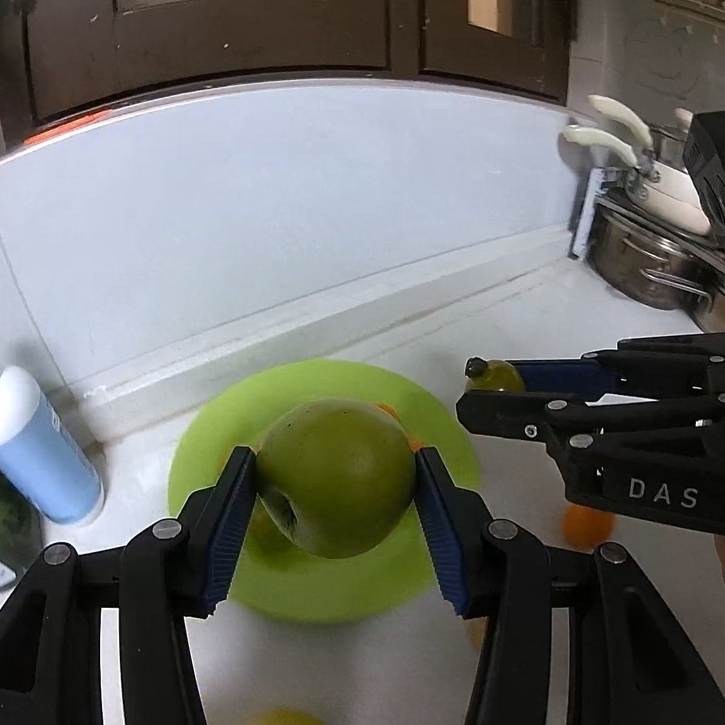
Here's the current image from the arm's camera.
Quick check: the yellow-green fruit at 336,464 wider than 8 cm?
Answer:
nope
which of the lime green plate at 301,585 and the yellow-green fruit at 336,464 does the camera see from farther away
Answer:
lime green plate
